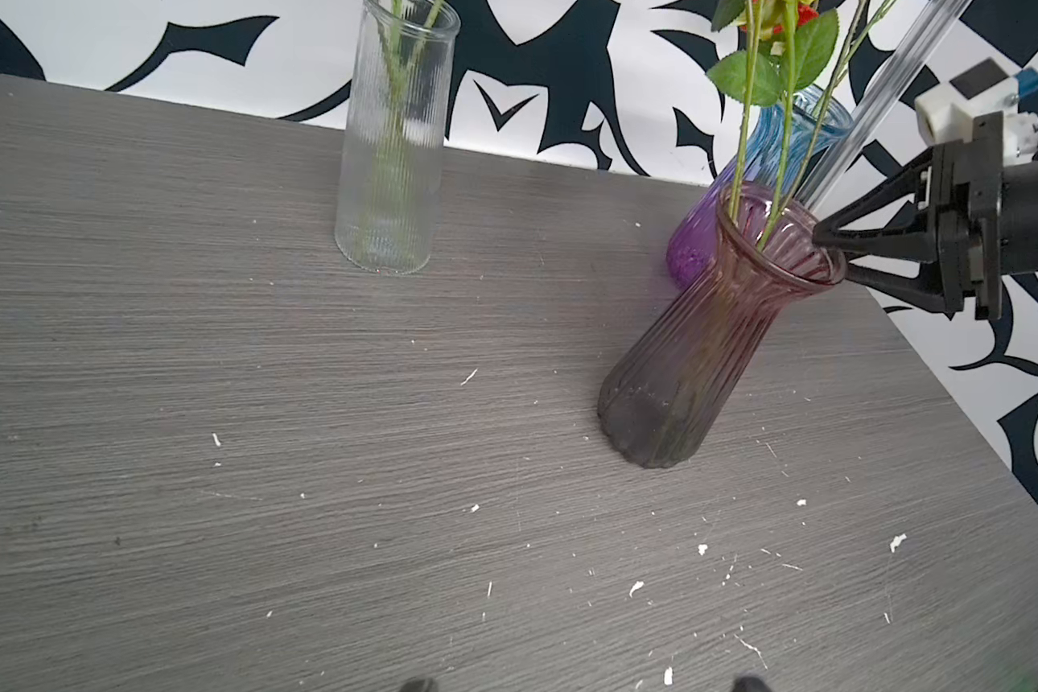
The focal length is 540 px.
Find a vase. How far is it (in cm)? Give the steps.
Position in the image: (400, 88)
Endpoints: (346, 121), (444, 132)
Apparent size = √((444 − 346)² + (132 − 121)²) = 99 px
Real size ≈ 7.5 cm
Distance = focal length × real size ÷ apparent size = 540 × 7.5 ÷ 99 = 40.9 cm
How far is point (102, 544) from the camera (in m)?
0.31
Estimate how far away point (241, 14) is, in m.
0.53
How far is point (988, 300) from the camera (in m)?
0.33
